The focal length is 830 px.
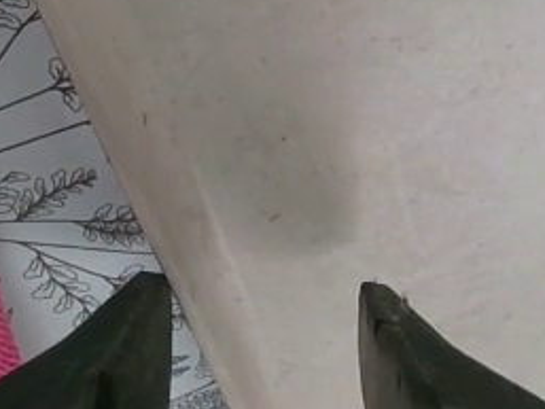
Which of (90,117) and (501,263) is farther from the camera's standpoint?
(501,263)

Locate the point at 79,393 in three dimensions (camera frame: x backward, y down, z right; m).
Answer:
(-0.090, 0.020, -0.021)

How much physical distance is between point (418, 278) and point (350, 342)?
2.1 cm

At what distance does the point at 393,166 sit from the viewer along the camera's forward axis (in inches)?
5.83

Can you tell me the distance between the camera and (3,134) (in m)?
0.138

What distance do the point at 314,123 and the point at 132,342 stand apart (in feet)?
0.169

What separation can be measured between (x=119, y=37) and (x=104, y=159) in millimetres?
26

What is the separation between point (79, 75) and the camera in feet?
0.430

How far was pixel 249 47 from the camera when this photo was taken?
130 mm

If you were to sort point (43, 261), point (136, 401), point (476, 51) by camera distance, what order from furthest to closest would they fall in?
point (43, 261) > point (476, 51) > point (136, 401)

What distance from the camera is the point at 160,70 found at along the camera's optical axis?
130 millimetres

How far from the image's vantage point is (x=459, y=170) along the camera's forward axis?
15.1 centimetres

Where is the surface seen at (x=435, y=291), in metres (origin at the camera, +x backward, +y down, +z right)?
(-0.169, 0.018, 0.033)

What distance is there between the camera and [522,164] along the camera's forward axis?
151 mm

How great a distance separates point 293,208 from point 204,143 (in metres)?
0.022

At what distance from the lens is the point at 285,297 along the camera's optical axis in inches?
6.50

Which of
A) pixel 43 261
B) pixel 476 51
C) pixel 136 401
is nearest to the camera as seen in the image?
pixel 136 401

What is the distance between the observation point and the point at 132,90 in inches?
5.20

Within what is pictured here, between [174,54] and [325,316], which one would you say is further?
[325,316]

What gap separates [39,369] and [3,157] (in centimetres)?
5.4

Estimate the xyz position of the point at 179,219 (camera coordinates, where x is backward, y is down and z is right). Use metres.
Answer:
(-0.148, 0.003, -0.017)

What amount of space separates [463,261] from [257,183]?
4.7 cm

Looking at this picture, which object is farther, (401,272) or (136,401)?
(401,272)
